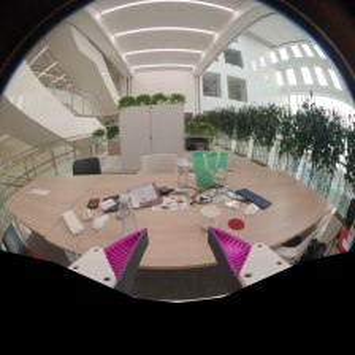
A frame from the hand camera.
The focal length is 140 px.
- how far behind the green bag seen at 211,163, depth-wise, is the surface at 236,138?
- 2.86 metres
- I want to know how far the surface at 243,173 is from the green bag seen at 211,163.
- 0.58 metres
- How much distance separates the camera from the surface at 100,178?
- 1.25 metres
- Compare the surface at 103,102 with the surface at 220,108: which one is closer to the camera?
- the surface at 220,108
